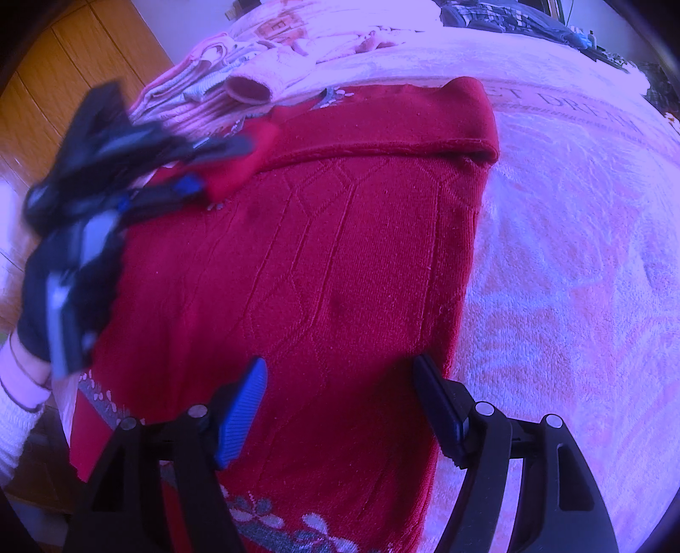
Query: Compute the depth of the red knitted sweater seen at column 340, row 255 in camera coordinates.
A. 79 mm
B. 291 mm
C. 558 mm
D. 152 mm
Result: D
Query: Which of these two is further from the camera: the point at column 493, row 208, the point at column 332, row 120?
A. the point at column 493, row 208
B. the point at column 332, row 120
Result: B
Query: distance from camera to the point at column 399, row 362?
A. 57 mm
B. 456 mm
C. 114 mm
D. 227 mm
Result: C
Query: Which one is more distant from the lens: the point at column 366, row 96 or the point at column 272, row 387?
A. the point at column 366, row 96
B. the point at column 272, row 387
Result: A
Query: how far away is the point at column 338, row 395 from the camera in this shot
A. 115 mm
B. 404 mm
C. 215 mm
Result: A
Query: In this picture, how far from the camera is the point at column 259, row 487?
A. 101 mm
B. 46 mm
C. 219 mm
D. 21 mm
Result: A
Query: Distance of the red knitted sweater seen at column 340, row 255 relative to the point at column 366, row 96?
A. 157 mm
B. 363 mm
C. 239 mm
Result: C
